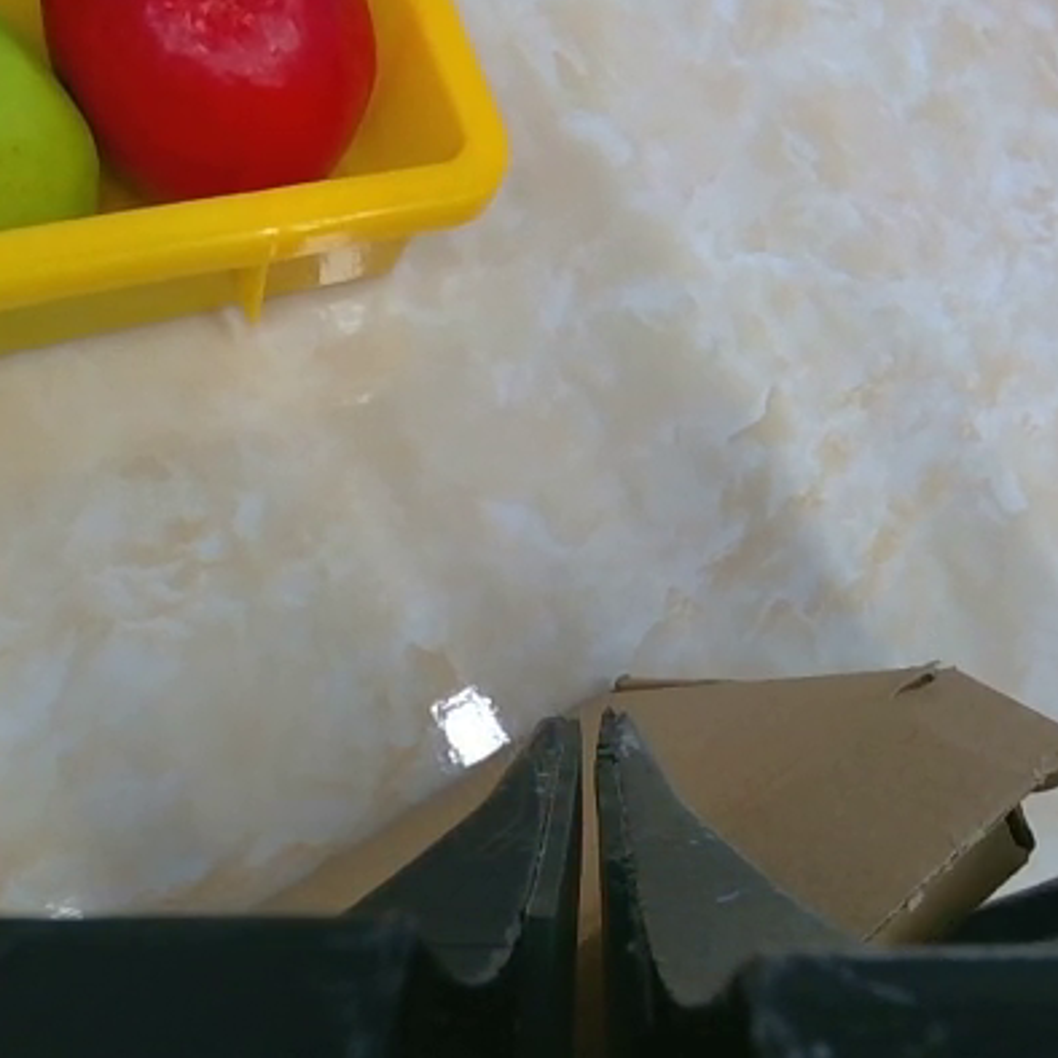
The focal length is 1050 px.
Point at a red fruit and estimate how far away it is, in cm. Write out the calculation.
Position in the image: (218, 76)
Edge pixels: (65, 80), (371, 80)
Apparent size = 371 − 65 = 306 px
Real size ≈ 6.9 cm
Depth = focal length × real size ÷ apparent size = 1050 × 6.9 ÷ 306 = 23.7 cm
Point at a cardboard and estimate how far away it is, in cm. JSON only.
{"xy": [874, 793], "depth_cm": 16.2}
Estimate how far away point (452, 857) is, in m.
0.093
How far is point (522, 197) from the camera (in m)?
0.324
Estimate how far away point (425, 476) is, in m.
0.295
